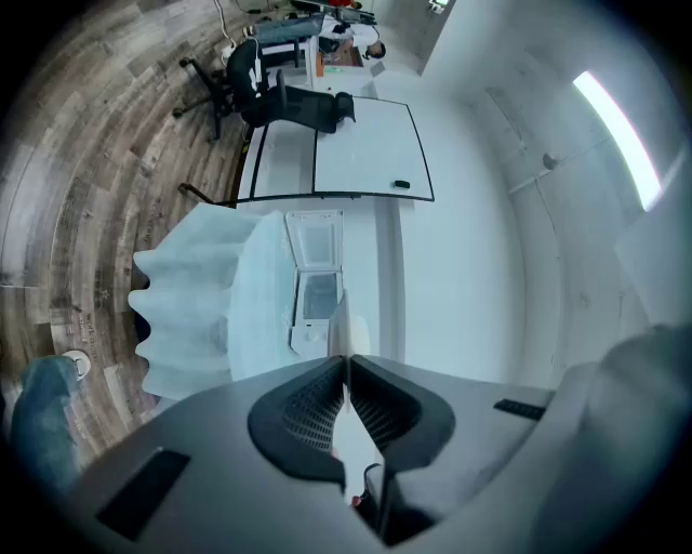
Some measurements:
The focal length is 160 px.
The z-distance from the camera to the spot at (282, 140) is 135.2 centimetres.
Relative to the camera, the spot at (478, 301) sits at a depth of 127.1 centimetres.
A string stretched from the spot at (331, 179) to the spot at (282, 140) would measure 97.8 centimetres.
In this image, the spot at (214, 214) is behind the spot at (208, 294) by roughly 8.8 centimetres.
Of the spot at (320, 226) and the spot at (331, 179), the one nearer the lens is the spot at (320, 226).
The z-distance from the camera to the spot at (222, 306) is 27.9 centimetres.
